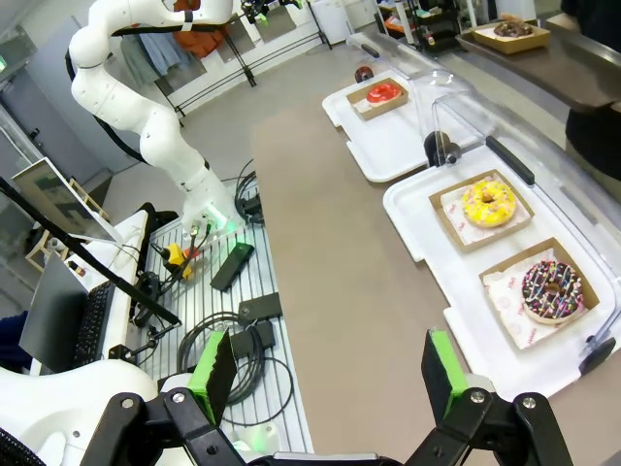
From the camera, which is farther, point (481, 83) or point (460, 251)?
point (481, 83)

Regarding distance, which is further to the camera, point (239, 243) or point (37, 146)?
point (37, 146)

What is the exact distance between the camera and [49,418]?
27.1cm

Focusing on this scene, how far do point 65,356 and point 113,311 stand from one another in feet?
0.718

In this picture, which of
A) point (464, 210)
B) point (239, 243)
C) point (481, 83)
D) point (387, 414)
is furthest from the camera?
point (481, 83)

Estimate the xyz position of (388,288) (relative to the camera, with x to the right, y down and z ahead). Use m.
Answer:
(0.124, 0.077, 0.554)

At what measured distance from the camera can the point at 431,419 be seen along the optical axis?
0.399 m

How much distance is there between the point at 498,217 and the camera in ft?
1.681

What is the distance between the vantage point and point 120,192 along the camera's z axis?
356.2 centimetres

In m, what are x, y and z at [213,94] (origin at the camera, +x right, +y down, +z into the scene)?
(-1.208, -1.805, 3.985)

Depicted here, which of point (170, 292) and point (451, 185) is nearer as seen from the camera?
point (451, 185)

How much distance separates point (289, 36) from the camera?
12.033 ft

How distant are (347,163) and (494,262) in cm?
42.0

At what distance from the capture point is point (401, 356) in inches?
18.64

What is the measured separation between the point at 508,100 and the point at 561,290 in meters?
2.232

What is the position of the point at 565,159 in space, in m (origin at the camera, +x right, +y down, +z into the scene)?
(0.329, -0.105, 0.364)

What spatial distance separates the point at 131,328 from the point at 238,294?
1.301ft

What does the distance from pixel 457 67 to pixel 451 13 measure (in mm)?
571

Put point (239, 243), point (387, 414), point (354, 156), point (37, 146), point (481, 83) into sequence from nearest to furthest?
point (387, 414)
point (354, 156)
point (239, 243)
point (481, 83)
point (37, 146)

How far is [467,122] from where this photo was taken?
44.6 centimetres

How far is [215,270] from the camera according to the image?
0.973 m

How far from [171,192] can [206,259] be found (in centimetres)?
221.5

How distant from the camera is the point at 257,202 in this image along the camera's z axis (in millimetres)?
1038
